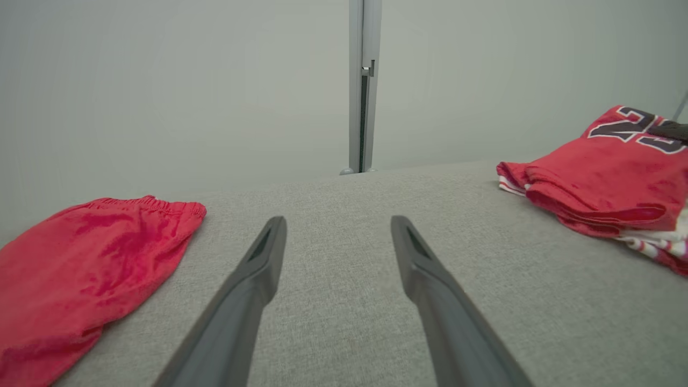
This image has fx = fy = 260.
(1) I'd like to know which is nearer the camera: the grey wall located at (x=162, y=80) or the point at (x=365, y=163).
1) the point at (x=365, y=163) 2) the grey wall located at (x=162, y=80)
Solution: 2
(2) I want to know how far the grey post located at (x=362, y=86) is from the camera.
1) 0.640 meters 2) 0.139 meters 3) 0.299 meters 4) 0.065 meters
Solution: 1
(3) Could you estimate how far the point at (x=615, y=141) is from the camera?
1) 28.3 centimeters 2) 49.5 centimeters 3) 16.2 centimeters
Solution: 1
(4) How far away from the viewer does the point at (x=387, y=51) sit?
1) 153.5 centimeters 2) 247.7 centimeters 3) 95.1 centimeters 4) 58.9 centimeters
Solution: 4
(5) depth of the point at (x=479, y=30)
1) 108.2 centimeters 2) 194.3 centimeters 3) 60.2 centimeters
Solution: 3
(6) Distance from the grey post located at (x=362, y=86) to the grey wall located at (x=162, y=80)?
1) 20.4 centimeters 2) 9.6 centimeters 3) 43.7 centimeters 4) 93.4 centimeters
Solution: 3
